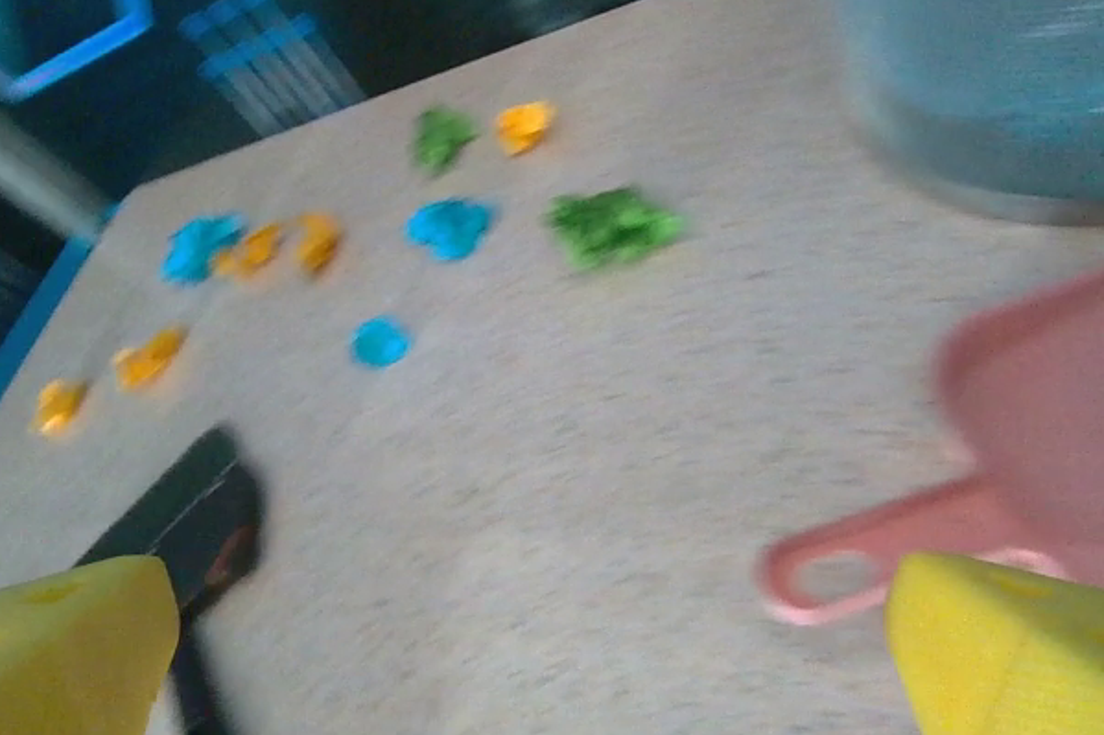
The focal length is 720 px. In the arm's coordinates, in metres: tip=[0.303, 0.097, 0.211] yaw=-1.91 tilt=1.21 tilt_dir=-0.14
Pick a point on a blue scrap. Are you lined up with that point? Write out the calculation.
Blue scrap: at (378, 341)
Spot straight below the gripper: below the image
Error right in the image: about -0.196 m
Error up in the image: about 0.249 m
Image right, in the arm's axes = (cos(yaw), sin(yaw)) = (cos(-1.91), sin(-1.91)) = (-0.333, -0.943)
Image up, in the arm's axes = (-sin(yaw), cos(yaw)) = (0.943, -0.333)
Move = error right * image right + error up * image up = -0.196 * (-0.333, -0.943) + 0.249 * (0.943, -0.333) = (0.300, 0.102) m
Goal = tip + move = (0.303, 0.097) + (0.300, 0.102) = (0.603, 0.199) m
Length of the move = sqrt(0.300^2 + 0.102^2) = 0.317 m
Lined up (within 0.02 m)? 0.317 >= 0.02, so no
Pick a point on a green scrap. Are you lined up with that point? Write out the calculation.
Green scrap: at (616, 223)
Spot straight below the gripper: below the image
Error right in the image: about -0.030 m
Error up in the image: about 0.254 m
Image right, in the arm's axes = (cos(yaw), sin(yaw)) = (cos(-1.91), sin(-1.91)) = (-0.333, -0.943)
Image up, in the arm's axes = (-sin(yaw), cos(yaw)) = (0.943, -0.333)
Move = error right * image right + error up * image up = -0.030 * (-0.333, -0.943) + 0.254 * (0.943, -0.333) = (0.250, -0.056) m
Goal = tip + move = (0.303, 0.097) + (0.250, -0.056) = (0.553, 0.041) m
Length of the move = sqrt(0.250^2 + (-0.056)^2) = 0.256 m
Lined up (within 0.02 m)? 0.256 >= 0.02, so no
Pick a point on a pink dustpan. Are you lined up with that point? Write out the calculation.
Pink dustpan: at (1012, 420)
Spot straight below the gripper: below the image
Error right in the image: about 0.099 m
Error up in the image: about 0.109 m
Image right, in the arm's axes = (cos(yaw), sin(yaw)) = (cos(-1.91), sin(-1.91)) = (-0.333, -0.943)
Image up, in the arm's axes = (-sin(yaw), cos(yaw)) = (0.943, -0.333)
Move = error right * image right + error up * image up = 0.099 * (-0.333, -0.943) + 0.109 * (0.943, -0.333) = (0.070, -0.130) m
Goal = tip + move = (0.303, 0.097) + (0.070, -0.130) = (0.373, -0.033) m
Length of the move = sqrt(0.070^2 + (-0.130)^2) = 0.148 m
Lined up (within 0.02 m)? 0.148 >= 0.02, so no
